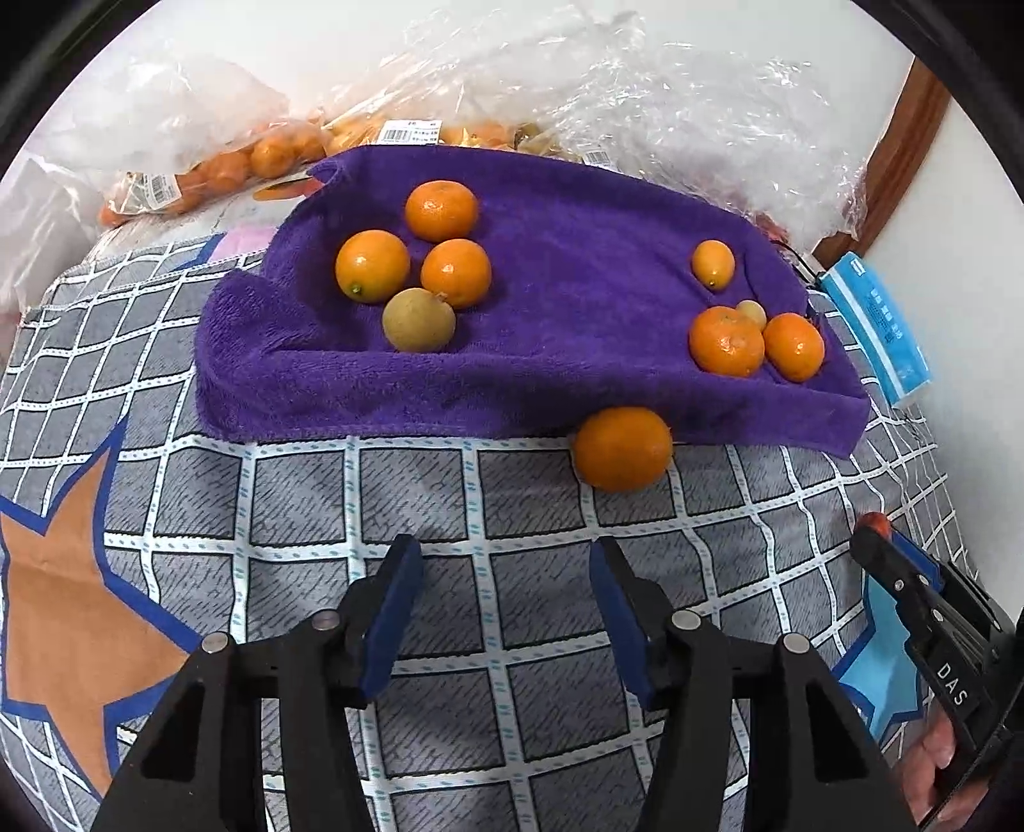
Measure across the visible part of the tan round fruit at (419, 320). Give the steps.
Real size: about 2.9 cm
Edge pixels: (381, 320), (456, 320)
Size in pixels = 456 - 381 = 75 px
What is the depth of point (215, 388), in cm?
10.6
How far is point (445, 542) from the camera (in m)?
0.126
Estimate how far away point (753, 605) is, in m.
0.132
